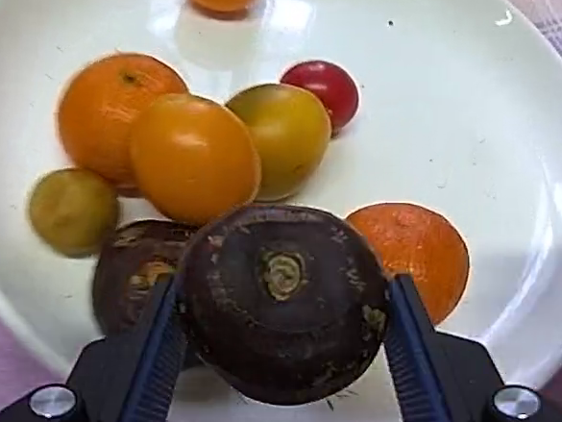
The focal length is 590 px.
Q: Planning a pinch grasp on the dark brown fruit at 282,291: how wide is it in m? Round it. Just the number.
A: 0.04
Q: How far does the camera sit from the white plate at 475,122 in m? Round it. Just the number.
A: 0.25
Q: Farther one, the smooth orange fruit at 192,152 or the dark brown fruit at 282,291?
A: smooth orange fruit
